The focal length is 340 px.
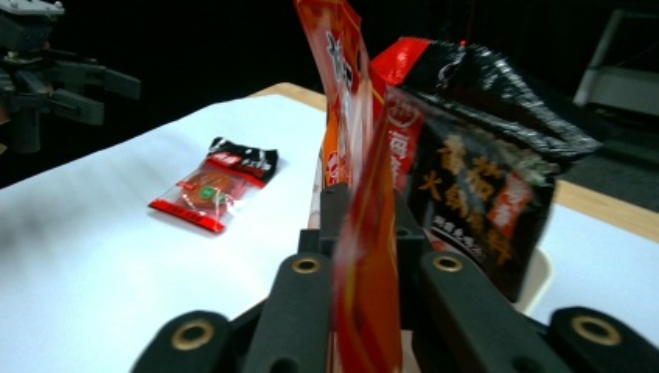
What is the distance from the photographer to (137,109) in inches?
45.36

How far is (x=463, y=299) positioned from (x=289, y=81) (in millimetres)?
1676

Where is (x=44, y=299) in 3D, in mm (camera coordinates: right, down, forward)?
(-276, 110, 326)

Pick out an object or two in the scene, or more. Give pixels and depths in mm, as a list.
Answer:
- black-and-red bag (481, 170): 173 mm

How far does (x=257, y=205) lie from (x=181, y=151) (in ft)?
0.651

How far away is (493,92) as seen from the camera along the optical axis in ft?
0.469

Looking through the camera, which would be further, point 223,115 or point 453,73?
point 223,115

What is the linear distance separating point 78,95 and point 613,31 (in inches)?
65.02

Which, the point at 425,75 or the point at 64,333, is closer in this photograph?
the point at 425,75

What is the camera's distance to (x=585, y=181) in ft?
4.635

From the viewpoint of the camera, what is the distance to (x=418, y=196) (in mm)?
223

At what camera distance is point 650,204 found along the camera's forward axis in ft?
4.209

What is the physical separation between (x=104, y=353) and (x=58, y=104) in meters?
0.252

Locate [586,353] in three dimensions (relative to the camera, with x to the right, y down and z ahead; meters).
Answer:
(0.037, 0.024, 0.048)

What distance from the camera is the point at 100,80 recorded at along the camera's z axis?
1.274 feet

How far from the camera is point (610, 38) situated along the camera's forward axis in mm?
1250

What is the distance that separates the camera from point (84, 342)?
288mm

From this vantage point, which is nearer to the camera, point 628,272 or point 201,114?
point 628,272
